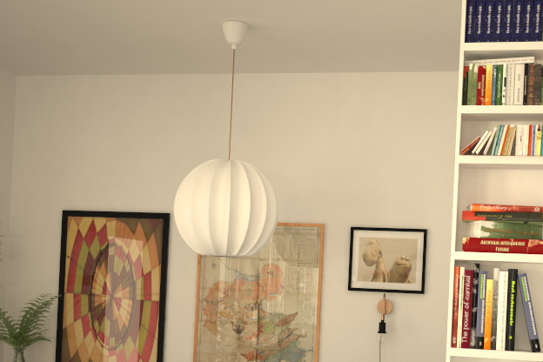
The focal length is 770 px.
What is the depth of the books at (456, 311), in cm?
297.2
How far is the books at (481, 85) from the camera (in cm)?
294.8
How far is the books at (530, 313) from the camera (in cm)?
290.6
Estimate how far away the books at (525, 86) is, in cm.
291.1
